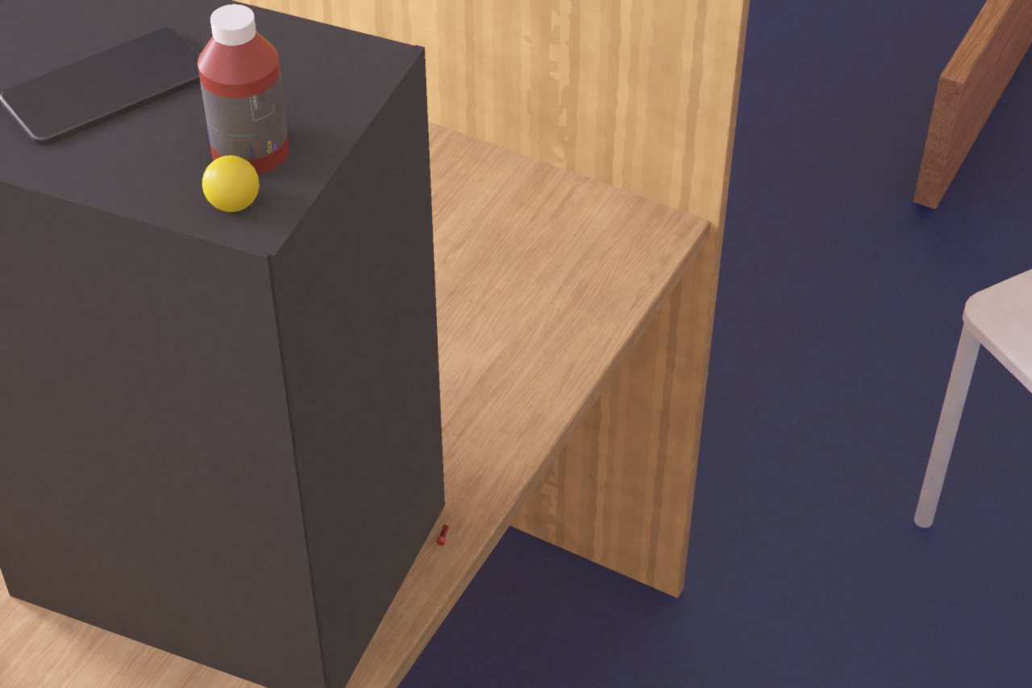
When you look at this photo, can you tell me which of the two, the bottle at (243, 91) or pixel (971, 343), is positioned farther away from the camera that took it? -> pixel (971, 343)
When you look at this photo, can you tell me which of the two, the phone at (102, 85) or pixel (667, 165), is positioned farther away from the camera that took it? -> pixel (667, 165)
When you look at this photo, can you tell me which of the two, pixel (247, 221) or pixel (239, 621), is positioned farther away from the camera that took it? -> pixel (239, 621)
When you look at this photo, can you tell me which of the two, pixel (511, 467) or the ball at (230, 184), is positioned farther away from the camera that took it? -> pixel (511, 467)
